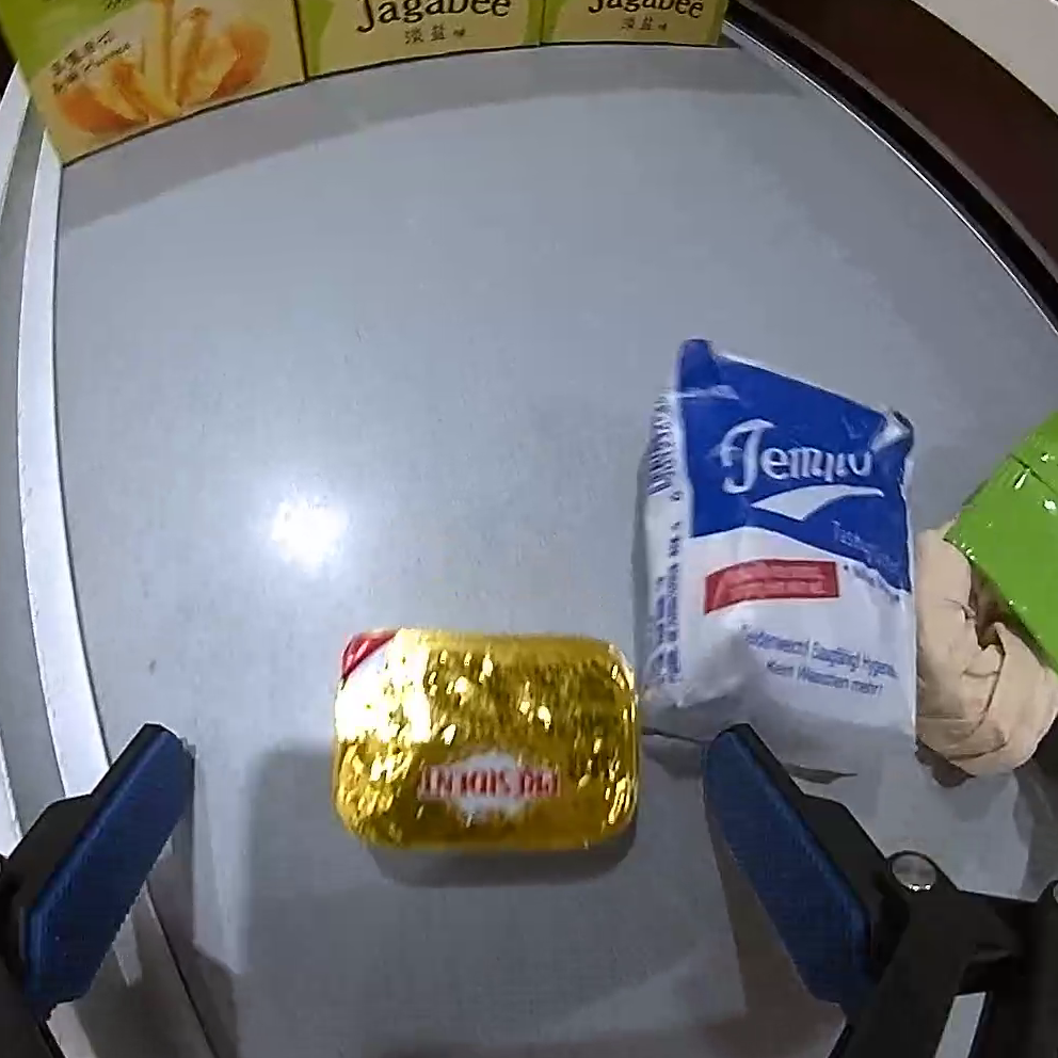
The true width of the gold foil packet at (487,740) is 4.9 centimeters.
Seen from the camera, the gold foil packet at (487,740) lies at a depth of 9.9 centimeters.
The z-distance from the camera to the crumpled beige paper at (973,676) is 9.6 centimeters.
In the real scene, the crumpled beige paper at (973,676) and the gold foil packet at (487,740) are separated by 9.7 centimeters, point to point.
